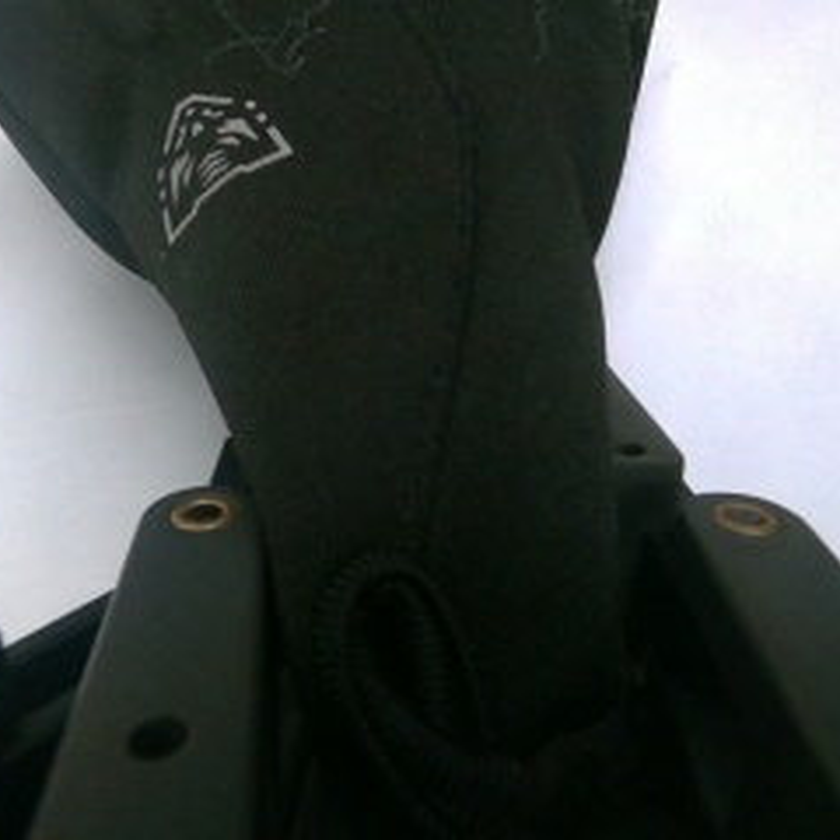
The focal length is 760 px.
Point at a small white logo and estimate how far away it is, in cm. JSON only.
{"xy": [225, 141], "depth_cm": 7.9}
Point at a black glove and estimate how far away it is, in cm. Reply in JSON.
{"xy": [337, 162], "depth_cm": 7.7}
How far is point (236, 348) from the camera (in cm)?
7.7
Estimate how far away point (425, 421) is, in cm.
7.2
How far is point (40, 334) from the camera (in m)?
0.127
